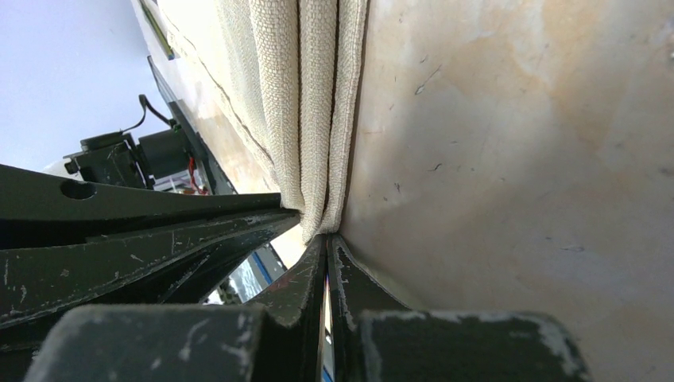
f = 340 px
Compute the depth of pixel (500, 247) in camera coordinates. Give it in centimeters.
Close to 6.9 cm.

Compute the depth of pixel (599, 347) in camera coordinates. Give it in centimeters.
Close to 5.8 cm.

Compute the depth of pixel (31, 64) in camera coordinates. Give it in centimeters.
Close to 58.6 cm.

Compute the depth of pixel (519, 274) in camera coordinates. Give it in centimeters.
Close to 6.8 cm.

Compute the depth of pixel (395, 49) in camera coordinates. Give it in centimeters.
Close to 7.5 cm.

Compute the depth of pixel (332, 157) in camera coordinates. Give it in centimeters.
Close to 11.0 cm.

